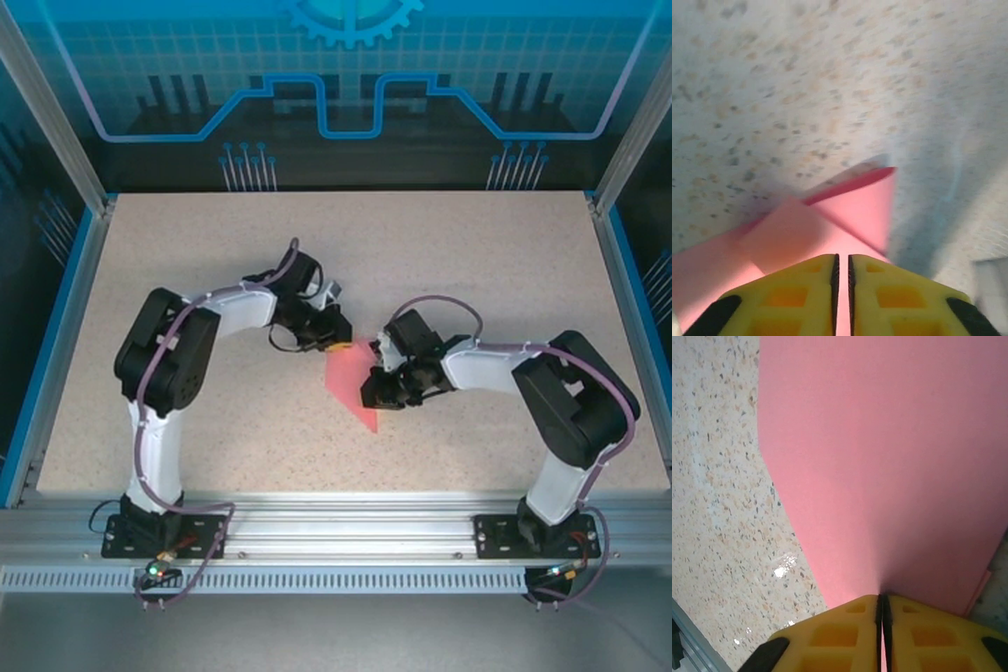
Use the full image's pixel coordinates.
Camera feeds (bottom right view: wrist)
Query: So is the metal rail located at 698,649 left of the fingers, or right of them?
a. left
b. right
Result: a. left
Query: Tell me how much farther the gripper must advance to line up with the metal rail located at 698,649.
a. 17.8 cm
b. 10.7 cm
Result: b. 10.7 cm
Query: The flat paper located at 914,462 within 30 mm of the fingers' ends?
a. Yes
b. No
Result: b. No
